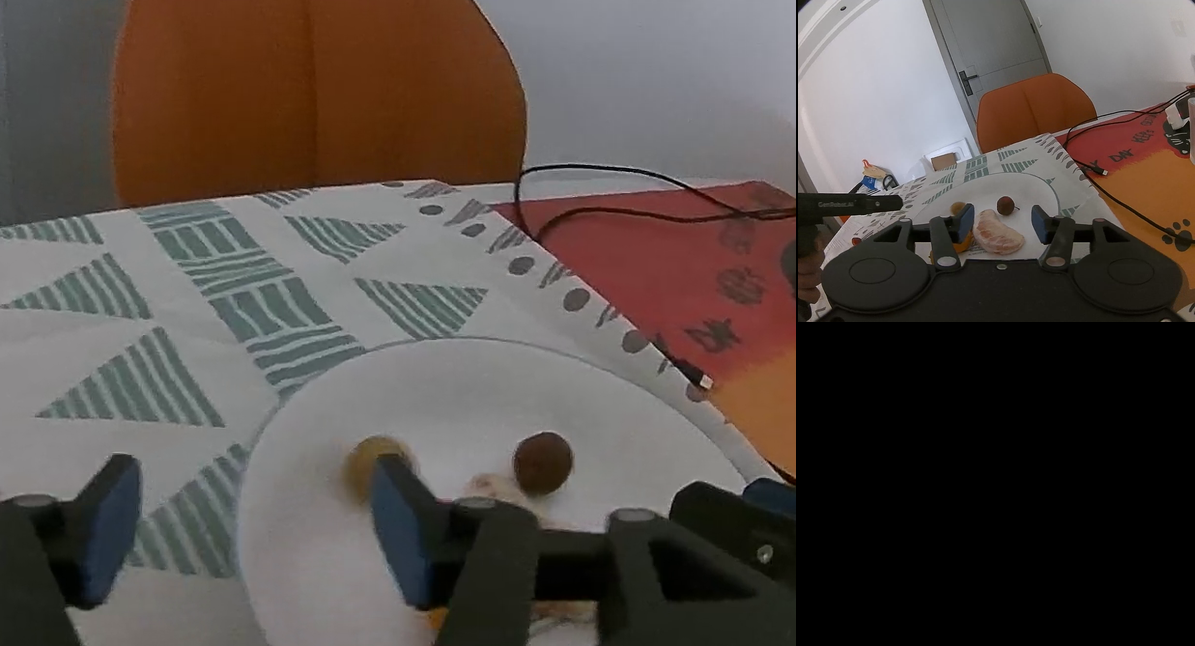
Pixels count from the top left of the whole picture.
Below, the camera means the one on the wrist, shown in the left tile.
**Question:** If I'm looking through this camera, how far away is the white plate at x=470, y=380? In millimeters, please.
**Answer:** It's roughly 304 mm from the lens.

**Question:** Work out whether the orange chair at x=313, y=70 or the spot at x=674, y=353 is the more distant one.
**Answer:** It would be the orange chair at x=313, y=70.

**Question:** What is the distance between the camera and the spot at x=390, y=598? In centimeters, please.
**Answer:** The spot at x=390, y=598 sits about 23.2 cm away.

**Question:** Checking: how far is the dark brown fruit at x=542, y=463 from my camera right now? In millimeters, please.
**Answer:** Close to 278 mm.

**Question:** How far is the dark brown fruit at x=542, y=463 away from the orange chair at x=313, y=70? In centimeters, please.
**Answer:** Roughly 56.4 cm.

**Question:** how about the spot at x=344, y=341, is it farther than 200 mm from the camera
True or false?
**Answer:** True.

